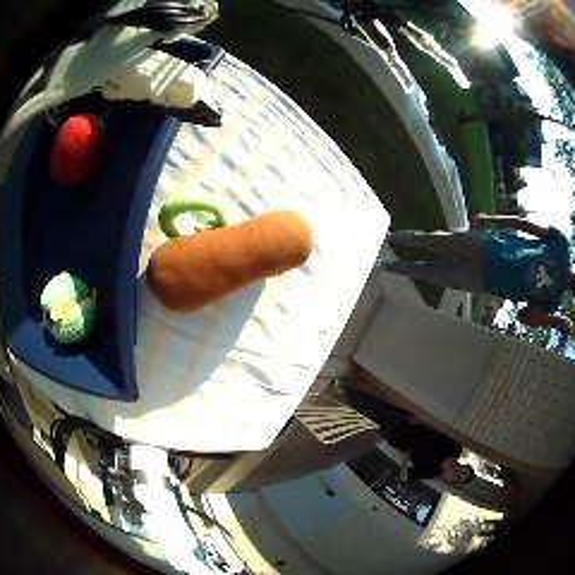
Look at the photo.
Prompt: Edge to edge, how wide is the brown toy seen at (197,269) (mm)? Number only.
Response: 68

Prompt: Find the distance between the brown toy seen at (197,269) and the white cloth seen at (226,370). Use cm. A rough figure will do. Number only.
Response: 21

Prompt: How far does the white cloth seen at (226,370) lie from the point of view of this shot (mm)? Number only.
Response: 267

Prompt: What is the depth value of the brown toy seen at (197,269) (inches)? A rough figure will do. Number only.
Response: 6

